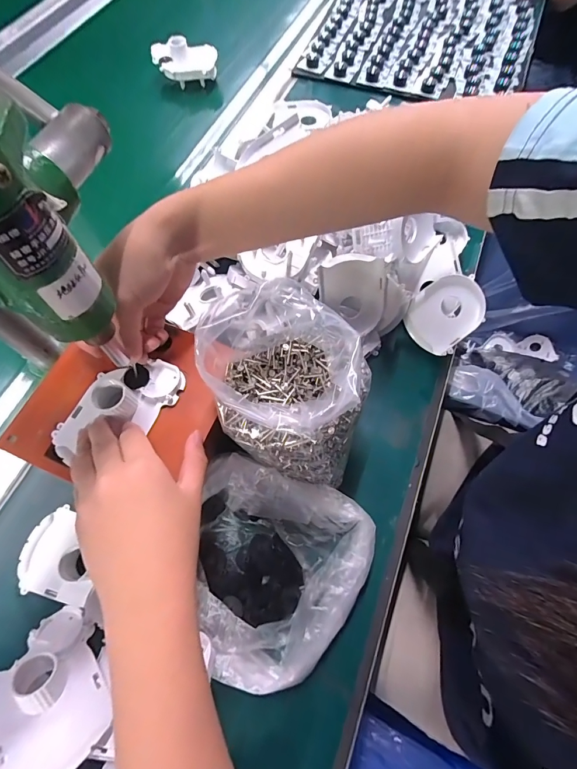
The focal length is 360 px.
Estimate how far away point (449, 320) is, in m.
0.38
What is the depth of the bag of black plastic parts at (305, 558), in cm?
28.0
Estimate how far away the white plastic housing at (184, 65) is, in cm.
57.3
